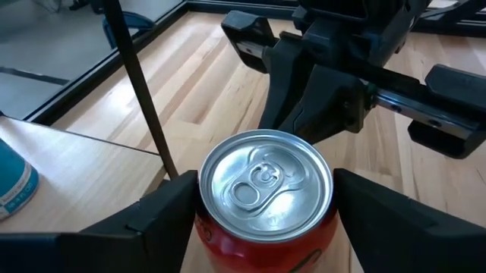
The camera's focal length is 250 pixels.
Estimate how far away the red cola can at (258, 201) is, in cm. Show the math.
Actual span ≈ 4.9 cm
Opposite edges: (202, 201), (332, 201)
Apparent span = 332 - 202 = 130 px
Distance = focal length * actual span / apparent span = 250 * 4.9 / 130 = 9.4 cm
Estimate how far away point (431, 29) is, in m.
0.439
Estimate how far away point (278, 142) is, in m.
0.110
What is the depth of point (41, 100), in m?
0.312
